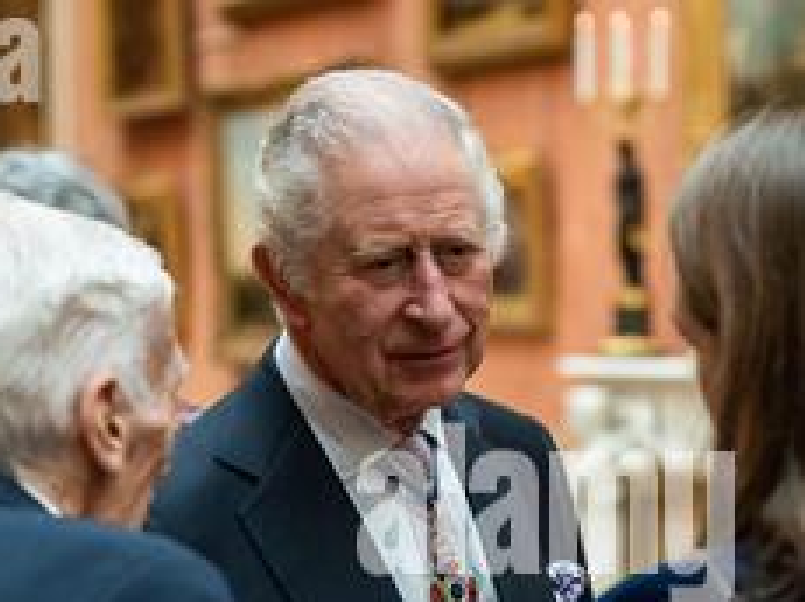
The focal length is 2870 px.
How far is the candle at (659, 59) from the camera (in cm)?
1121.1
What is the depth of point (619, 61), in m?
11.26
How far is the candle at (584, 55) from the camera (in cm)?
1129.7
